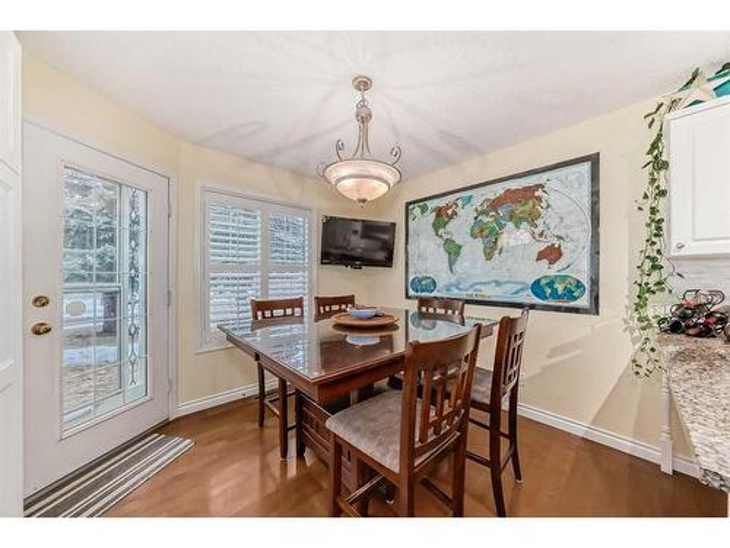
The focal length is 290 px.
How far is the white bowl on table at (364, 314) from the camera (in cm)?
185.5
